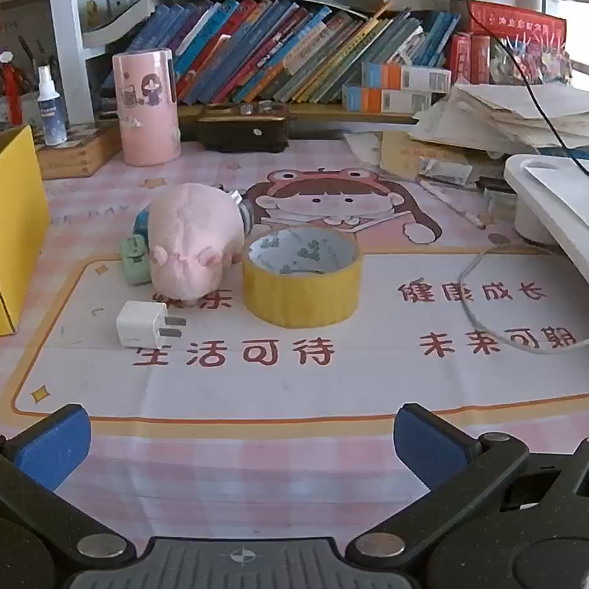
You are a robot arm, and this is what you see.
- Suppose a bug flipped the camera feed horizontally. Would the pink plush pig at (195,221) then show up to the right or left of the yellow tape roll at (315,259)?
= right
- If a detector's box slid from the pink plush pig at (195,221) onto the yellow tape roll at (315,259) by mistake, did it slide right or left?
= right
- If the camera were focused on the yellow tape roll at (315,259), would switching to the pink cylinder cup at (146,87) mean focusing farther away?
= yes
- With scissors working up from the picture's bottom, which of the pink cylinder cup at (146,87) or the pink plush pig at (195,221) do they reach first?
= the pink plush pig
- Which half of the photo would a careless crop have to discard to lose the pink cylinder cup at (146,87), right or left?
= left
